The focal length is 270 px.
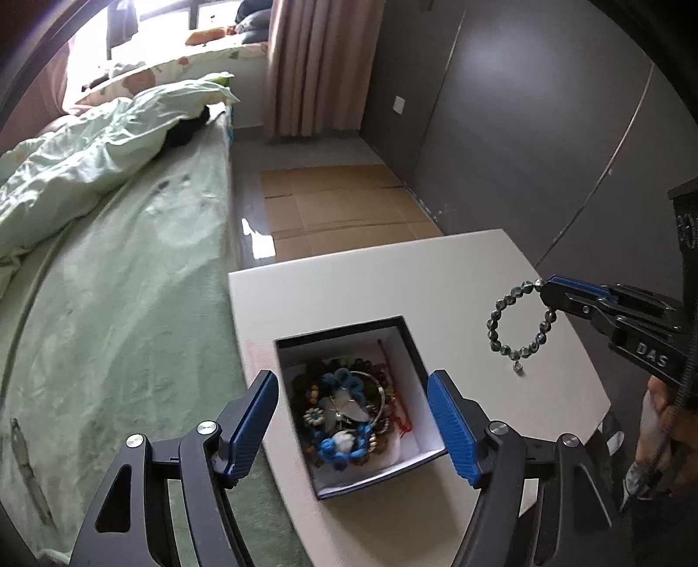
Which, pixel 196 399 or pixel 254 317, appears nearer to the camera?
pixel 196 399

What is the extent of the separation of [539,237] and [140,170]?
1.02 metres

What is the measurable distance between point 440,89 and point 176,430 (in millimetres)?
1258

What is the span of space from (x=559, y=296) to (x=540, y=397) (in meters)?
0.18

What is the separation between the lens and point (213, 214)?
0.35 m

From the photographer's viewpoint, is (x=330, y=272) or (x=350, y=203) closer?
(x=330, y=272)

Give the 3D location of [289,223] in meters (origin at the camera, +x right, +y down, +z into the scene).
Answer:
(-0.233, -0.304, 0.975)

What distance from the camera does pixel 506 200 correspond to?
2.357ft

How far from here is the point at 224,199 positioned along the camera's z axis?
1.286 feet

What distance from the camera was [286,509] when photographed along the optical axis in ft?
0.54

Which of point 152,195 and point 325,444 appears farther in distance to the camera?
point 152,195

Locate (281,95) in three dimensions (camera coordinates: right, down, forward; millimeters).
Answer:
(-373, -1110, 1086)

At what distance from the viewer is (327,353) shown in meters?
0.22

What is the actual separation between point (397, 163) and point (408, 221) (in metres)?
0.42

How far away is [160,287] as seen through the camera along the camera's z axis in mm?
252

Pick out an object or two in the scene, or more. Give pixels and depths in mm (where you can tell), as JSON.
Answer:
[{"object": "jewelry box", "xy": [349, 480]}, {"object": "beaded bracelet", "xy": [519, 321]}, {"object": "rumpled quilt", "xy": [87, 153]}, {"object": "green bed", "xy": [131, 271], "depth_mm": 257}, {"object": "white table", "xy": [393, 284], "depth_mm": 305}]

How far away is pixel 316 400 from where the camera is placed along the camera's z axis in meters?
0.19

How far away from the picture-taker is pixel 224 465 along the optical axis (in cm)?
6.0
